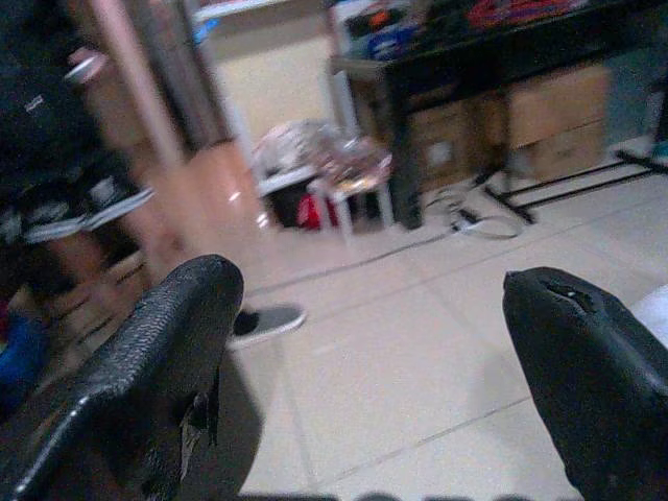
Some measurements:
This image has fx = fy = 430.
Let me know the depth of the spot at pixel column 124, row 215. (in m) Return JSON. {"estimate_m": 1.142}
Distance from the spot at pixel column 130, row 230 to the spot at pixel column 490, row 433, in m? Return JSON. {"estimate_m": 1.047}
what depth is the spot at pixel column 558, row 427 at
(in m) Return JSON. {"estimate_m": 0.083}
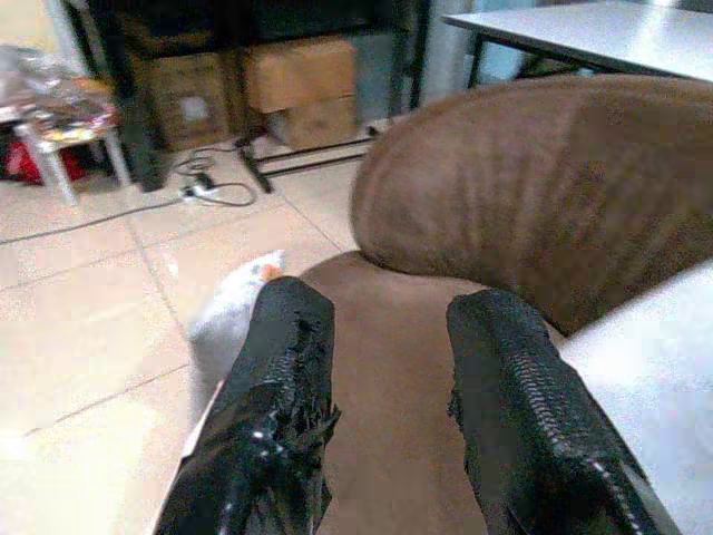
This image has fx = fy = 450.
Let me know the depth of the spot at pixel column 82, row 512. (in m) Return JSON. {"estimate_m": 0.843}
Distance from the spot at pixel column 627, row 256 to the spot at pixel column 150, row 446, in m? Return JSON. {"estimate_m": 0.939}
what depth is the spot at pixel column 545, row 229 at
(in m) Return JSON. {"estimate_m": 0.684}
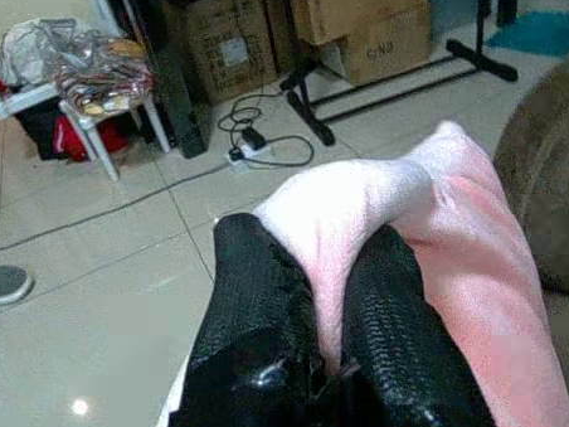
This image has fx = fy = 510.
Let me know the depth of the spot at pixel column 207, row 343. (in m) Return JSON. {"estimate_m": 0.065}
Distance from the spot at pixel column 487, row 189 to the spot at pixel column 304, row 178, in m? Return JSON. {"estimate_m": 0.092}
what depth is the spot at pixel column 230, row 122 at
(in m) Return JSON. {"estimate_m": 1.729}
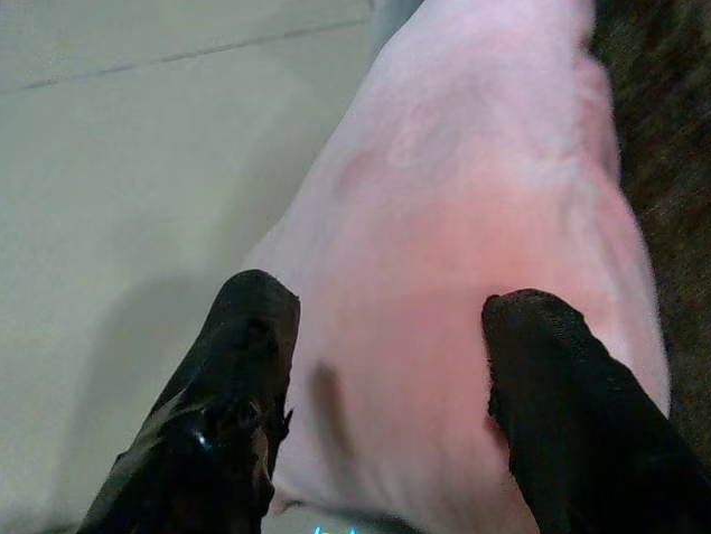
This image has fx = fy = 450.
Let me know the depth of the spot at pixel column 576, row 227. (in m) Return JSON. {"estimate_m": 0.113}
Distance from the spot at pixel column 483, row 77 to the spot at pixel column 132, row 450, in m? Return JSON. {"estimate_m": 0.140}
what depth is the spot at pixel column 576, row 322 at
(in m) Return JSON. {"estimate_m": 0.079}
